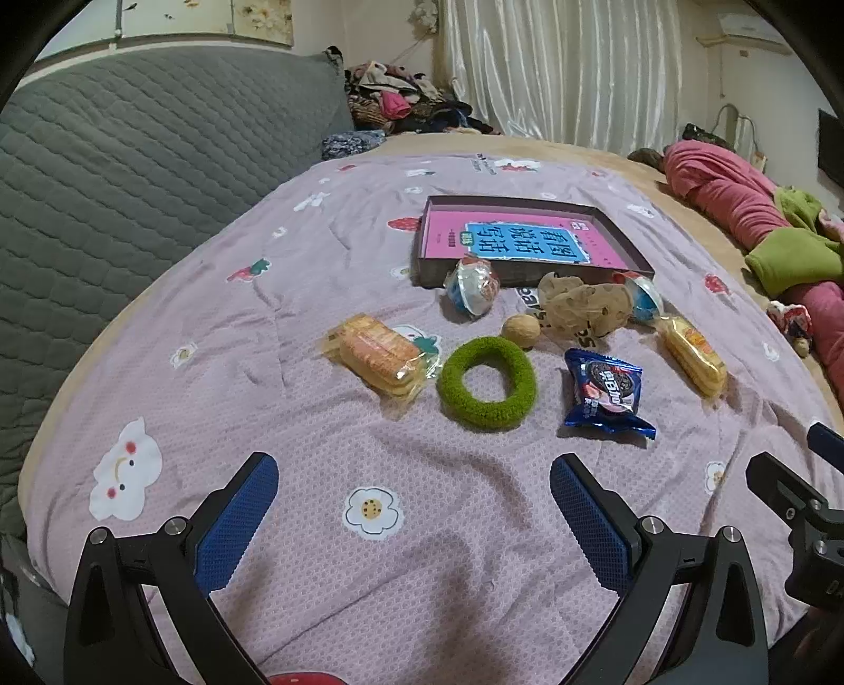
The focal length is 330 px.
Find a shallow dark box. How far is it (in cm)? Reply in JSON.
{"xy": [617, 235], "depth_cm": 41.4}
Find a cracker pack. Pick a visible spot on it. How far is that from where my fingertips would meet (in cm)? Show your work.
Where the fingertips would meet: pixel (416, 446), depth ≈ 13.1 cm
Cracker pack: pixel (377, 354), depth ≈ 24.9 cm
Forward = object depth - fingertip depth = 24.9 - 13.1 = 11.8 cm
Right of the fingertips ≈ -3.0 cm
Down from the fingertips ≈ -4.0 cm
Straight-line distance = sqrt(forward^2 + right^2 + down^2) = sqrt(11.8^2 + (-3.0)^2 + (-4.0)^2) = 12.8 cm
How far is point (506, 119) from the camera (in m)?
1.91
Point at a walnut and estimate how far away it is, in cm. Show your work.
Pixel: (521, 331)
Opposite edges: (506, 319), (539, 340)
Apparent span = sqrt((539 - 506)^2 + (340 - 319)^2) = 39 px
True span ≈ 3.4 cm
Distance from the camera = focal length * true span / apparent span = 330 * 3.4 / 39 = 28.8 cm
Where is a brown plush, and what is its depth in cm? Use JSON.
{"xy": [586, 306], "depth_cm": 25.0}
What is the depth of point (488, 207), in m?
0.51
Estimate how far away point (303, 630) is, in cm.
12.6
